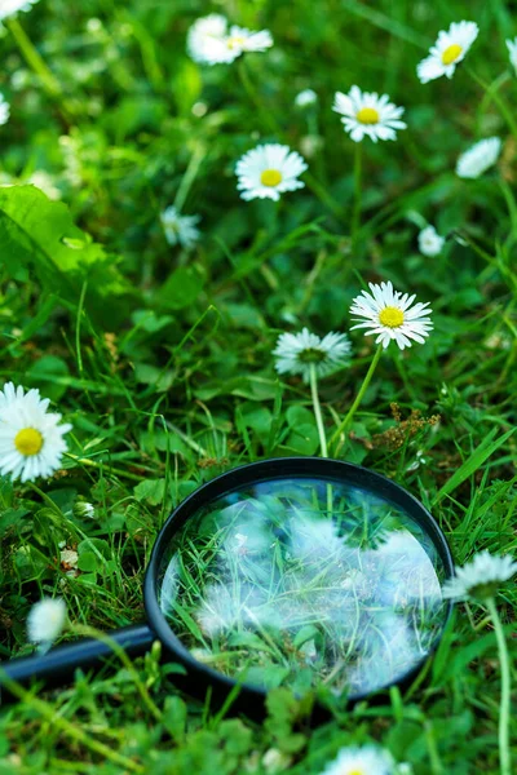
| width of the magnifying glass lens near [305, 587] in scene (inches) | 2.9 |
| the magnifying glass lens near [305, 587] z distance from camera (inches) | 13.6 |
